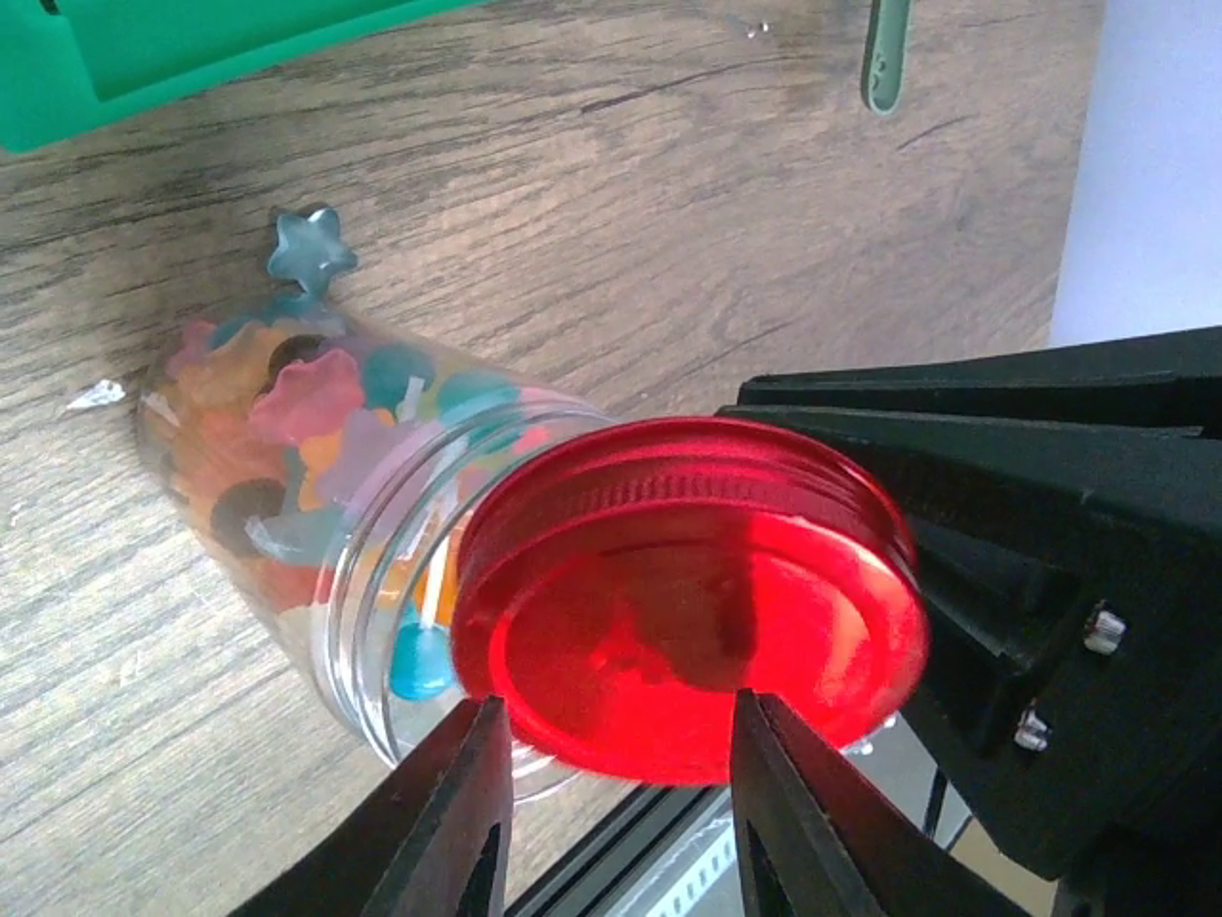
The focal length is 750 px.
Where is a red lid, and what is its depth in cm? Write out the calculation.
Pixel: (659, 568)
Edge pixels: (459, 601), (919, 601)
Apparent span = 919 - 459 = 460 px
Physical span: about 5.5 cm
Depth = focal length * physical span / apparent span = 750 * 5.5 / 460 = 9.0 cm
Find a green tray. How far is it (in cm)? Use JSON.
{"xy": [86, 65], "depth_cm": 11.5}
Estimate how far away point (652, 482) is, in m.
0.086
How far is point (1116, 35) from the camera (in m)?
0.493
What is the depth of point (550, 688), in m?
0.097
